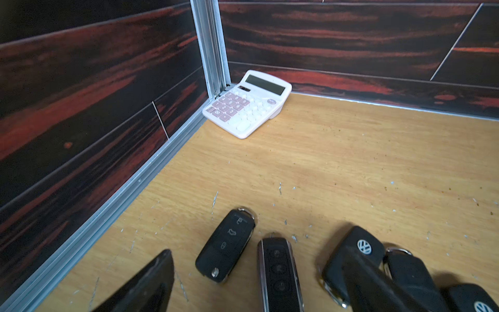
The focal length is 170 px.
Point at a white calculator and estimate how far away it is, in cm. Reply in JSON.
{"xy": [252, 103], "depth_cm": 34.0}
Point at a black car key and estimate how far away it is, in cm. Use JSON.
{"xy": [219, 256], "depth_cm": 16.4}
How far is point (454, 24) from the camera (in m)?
0.279
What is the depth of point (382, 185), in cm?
23.4
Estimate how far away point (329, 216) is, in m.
0.206
